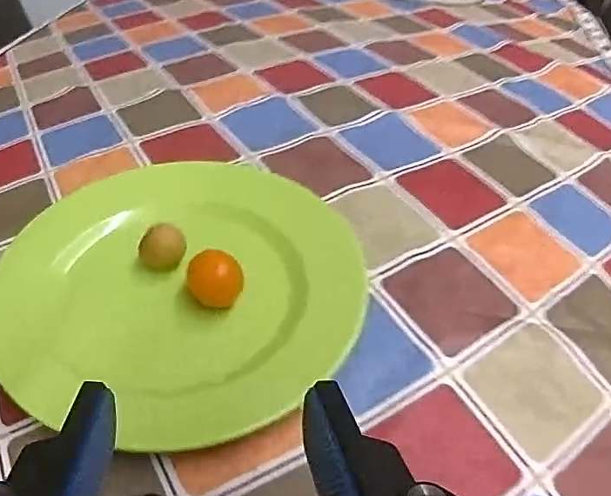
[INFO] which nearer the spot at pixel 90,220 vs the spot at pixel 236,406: The spot at pixel 236,406.
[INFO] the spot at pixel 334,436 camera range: 0.104 metres.
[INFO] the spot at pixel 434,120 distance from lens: 0.480 metres.
